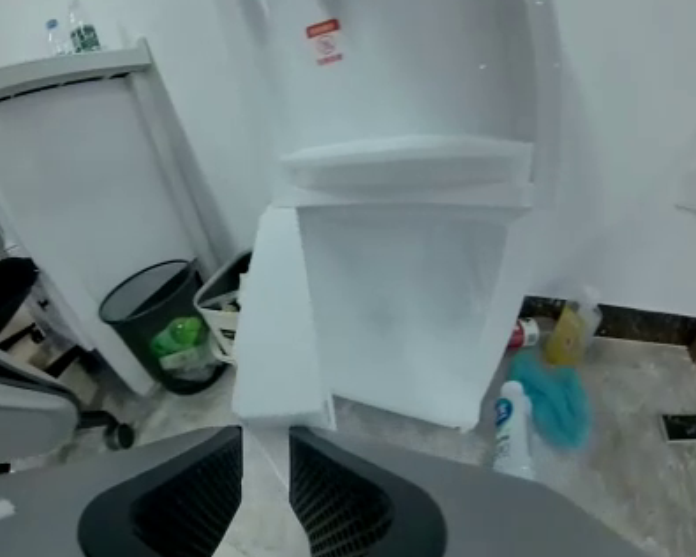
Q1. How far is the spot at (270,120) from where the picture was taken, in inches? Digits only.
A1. 9.9

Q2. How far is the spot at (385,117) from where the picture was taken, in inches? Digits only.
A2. 9.5

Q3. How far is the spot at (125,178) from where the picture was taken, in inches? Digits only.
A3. 18.4

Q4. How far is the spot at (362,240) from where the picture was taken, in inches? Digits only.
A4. 11.7

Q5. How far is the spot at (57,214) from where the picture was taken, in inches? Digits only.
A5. 12.5

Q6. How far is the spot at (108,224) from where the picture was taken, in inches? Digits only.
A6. 17.2

